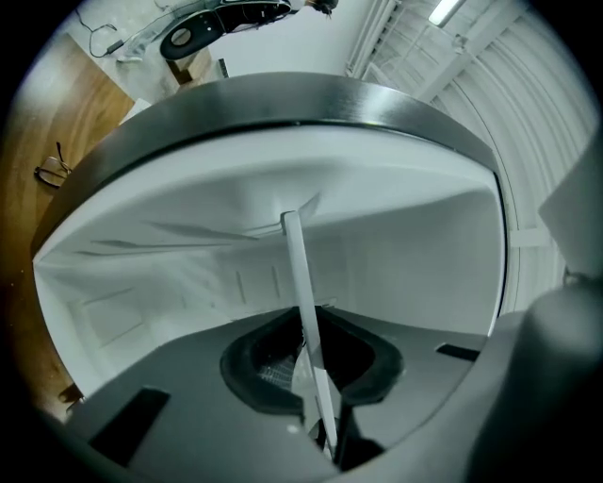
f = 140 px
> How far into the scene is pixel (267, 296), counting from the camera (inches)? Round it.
~9 in
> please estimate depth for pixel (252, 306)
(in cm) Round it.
~23 cm
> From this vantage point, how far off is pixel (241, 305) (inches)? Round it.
~9 in
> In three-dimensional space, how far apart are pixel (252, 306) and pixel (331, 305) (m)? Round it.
~0.14 m
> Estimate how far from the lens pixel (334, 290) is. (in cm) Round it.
~23 cm
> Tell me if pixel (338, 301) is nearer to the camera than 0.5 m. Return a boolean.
true
